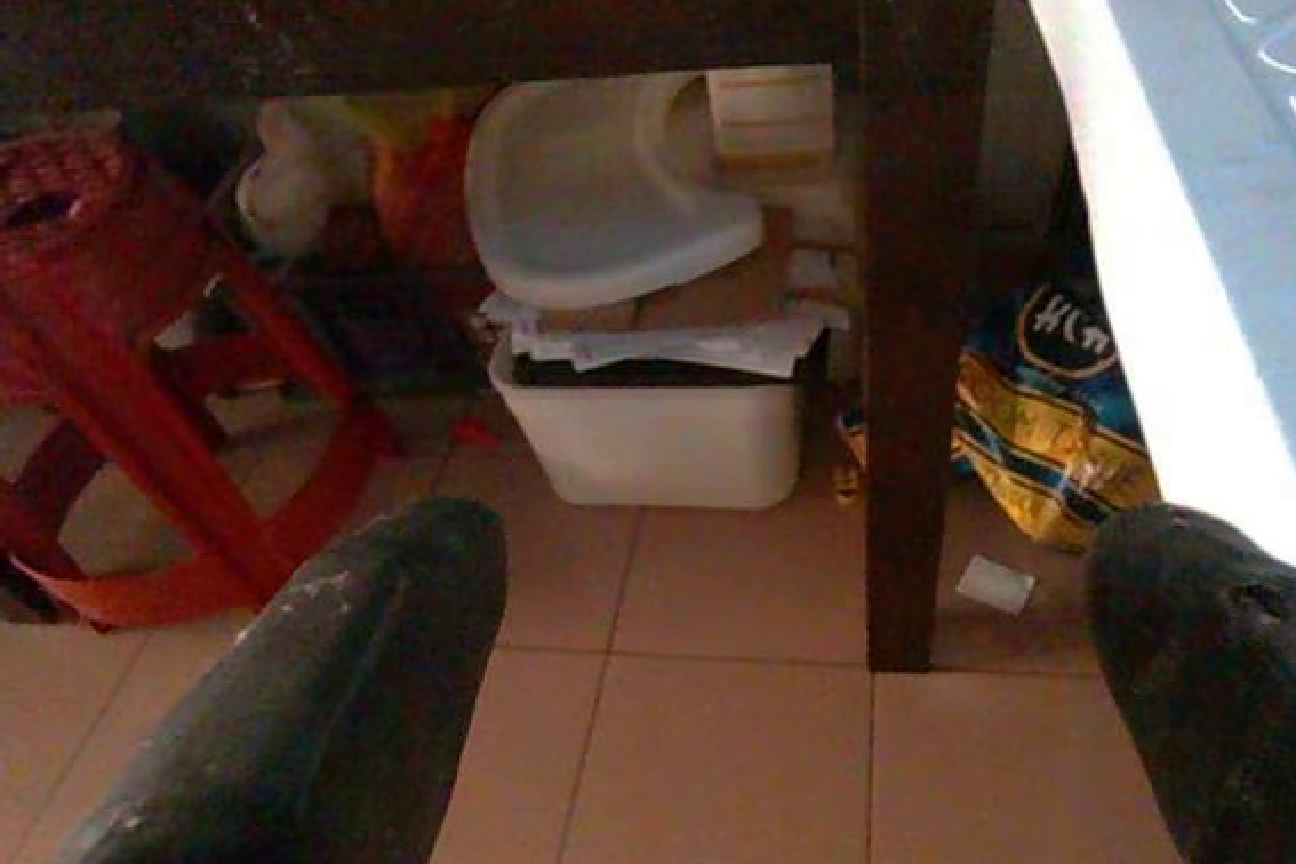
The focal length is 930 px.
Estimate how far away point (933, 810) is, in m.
0.799
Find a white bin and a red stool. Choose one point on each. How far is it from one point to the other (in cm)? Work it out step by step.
White bin: pixel (618, 446), depth: about 94.3 cm
Red stool: pixel (69, 302), depth: about 72.6 cm
Difference across the image: about 41.8 cm
Depth difference = 94.3 - 72.6 = 21.7 cm
Straight-line distance = sqrt(difference across the image^2 + depth difference^2) = sqrt(41.8^2 + 21.7^2) = 47.1 cm
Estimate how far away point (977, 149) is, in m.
0.460
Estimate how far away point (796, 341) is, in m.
0.841
